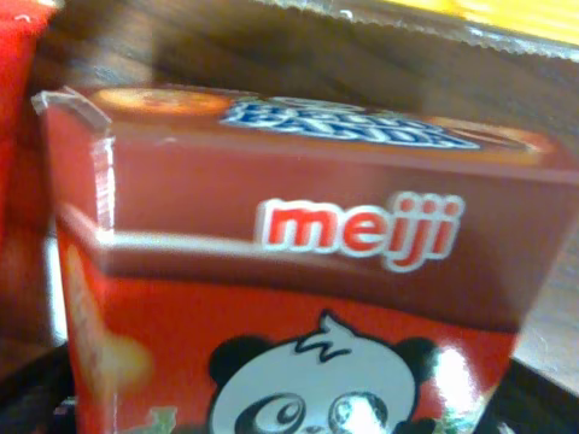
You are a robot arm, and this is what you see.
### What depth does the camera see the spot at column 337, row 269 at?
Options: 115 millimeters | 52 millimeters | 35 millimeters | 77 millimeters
52 millimeters

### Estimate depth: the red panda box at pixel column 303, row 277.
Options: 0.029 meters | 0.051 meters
0.051 meters

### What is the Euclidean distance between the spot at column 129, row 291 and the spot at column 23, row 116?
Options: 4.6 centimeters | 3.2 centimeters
4.6 centimeters

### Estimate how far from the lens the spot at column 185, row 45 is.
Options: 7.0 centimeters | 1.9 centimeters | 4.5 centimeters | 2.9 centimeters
7.0 centimeters

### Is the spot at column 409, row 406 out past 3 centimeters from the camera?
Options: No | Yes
Yes

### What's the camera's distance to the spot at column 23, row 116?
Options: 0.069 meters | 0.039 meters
0.069 meters

